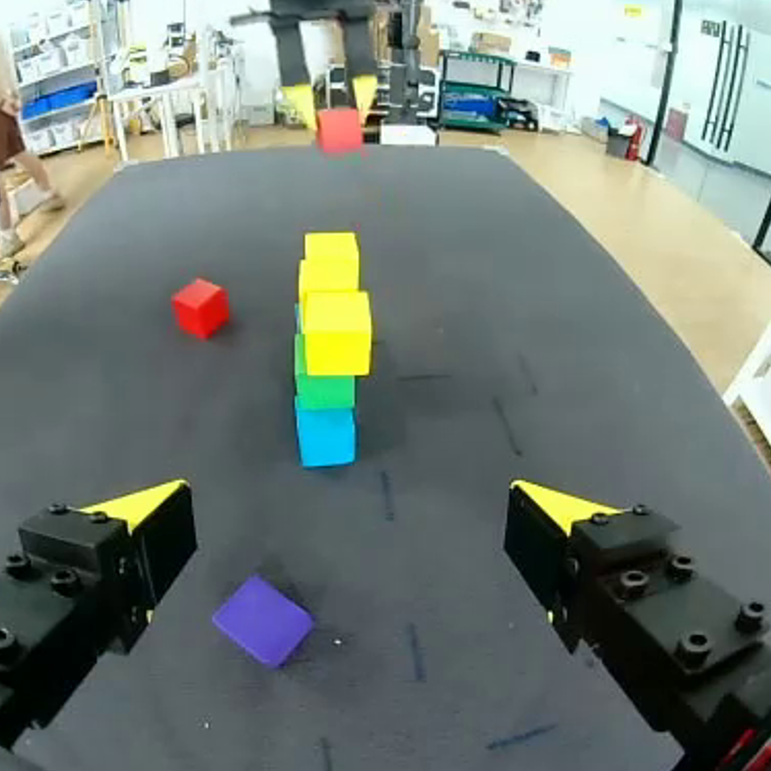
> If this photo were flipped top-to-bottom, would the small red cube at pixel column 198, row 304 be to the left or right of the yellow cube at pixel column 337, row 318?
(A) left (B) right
(A)
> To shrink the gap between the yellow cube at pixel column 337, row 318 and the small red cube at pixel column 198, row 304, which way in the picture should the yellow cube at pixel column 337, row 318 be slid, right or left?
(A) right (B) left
(B)
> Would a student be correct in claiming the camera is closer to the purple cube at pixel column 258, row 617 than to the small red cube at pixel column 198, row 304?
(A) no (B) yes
(B)
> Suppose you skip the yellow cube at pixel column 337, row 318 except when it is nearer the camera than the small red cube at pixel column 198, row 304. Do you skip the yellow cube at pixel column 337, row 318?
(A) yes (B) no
(B)
